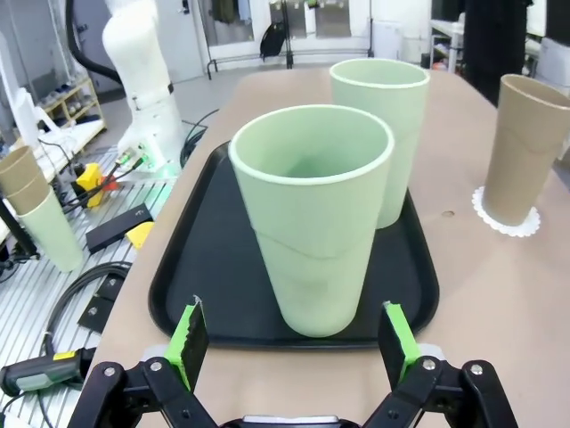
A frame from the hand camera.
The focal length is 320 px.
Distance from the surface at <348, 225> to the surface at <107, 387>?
0.127 metres
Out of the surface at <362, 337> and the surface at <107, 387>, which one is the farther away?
the surface at <362, 337>
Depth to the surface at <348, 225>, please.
0.159 metres
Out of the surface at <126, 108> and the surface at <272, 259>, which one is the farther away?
the surface at <126, 108>
